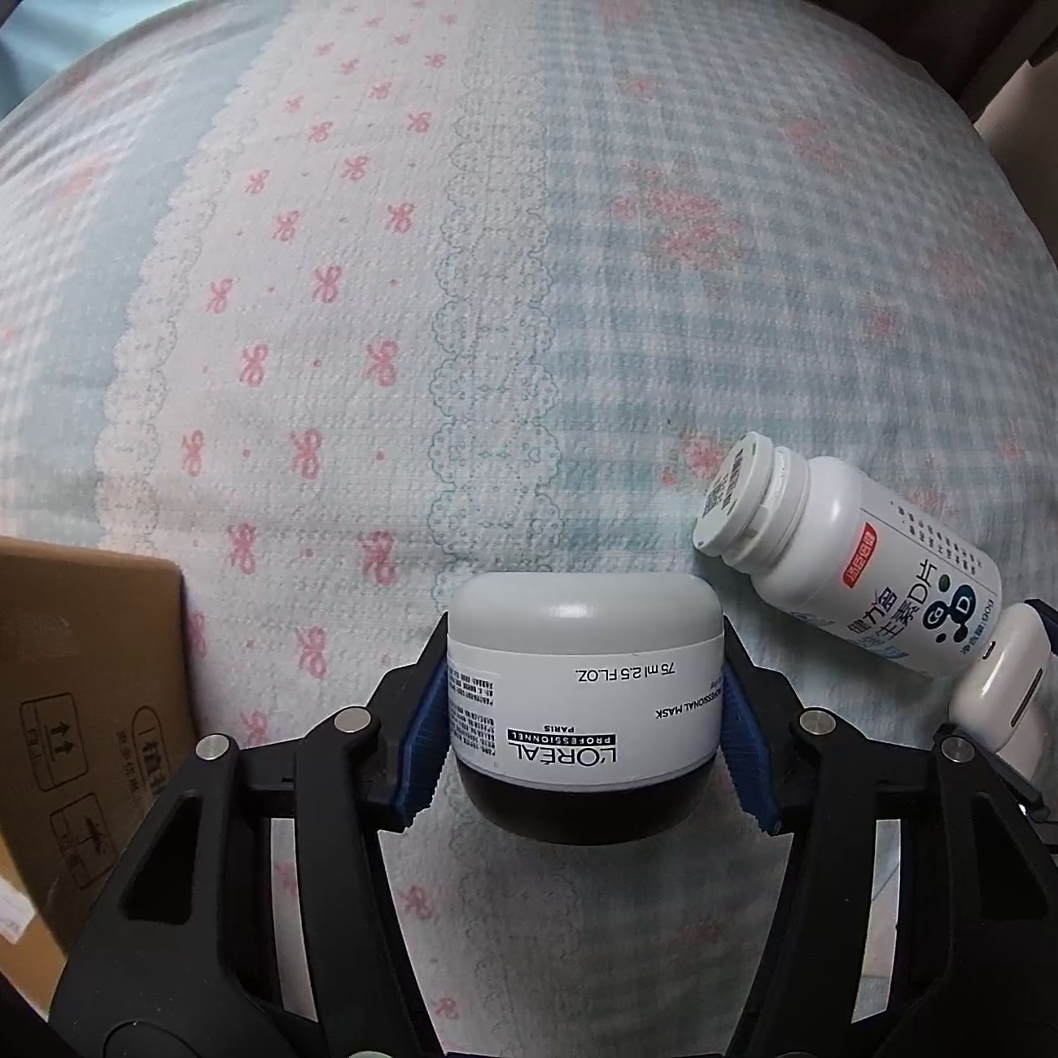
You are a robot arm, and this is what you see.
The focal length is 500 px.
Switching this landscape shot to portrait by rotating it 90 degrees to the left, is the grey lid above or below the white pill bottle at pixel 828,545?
below
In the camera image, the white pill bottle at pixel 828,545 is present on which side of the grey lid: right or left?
right
